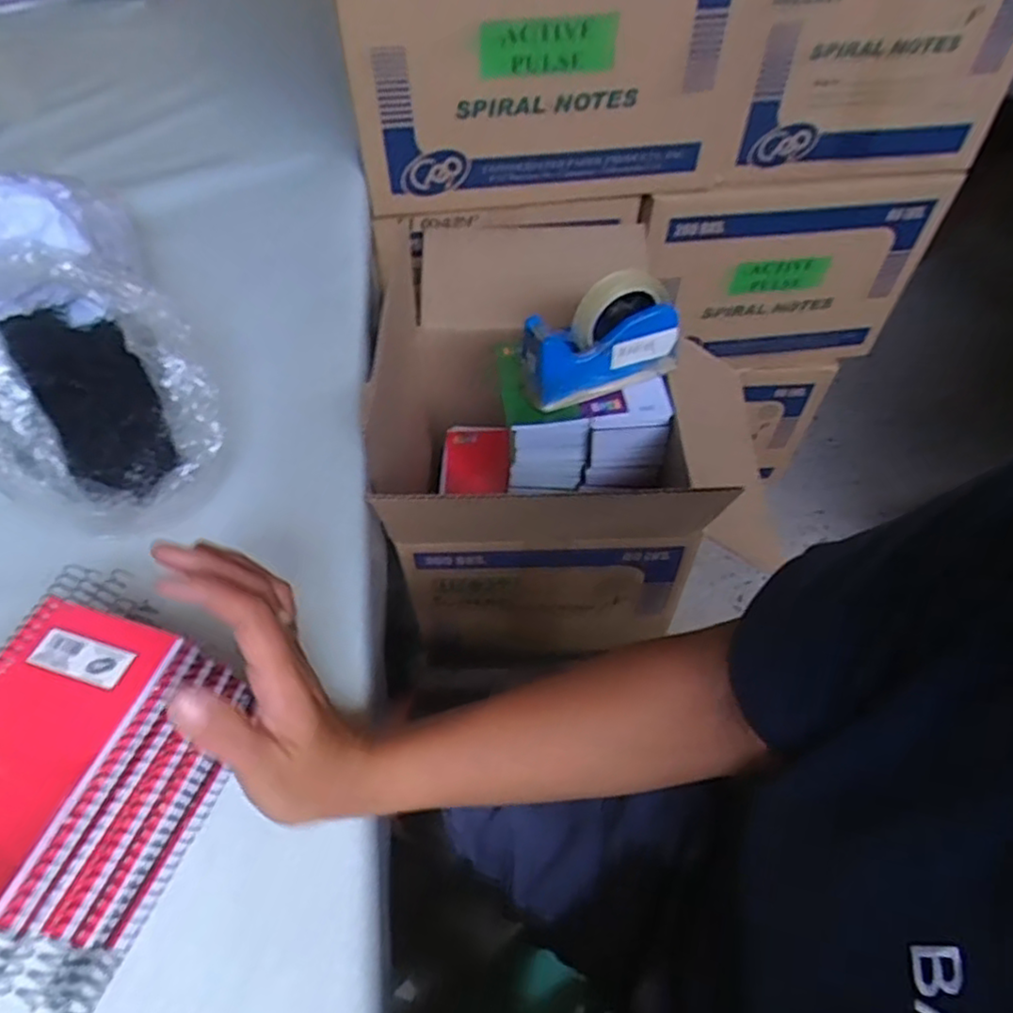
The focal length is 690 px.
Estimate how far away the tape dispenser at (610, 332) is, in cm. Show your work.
Endpoints: (523, 368), (678, 310)
True span: about 16.8 cm
Span in pixels = sqrt((678 - 523)^2 + (368 - 310)^2) = 165 px
Depth = focal length * true span / span in pixels = 690 * 16.8 / 165 = 70.3 cm
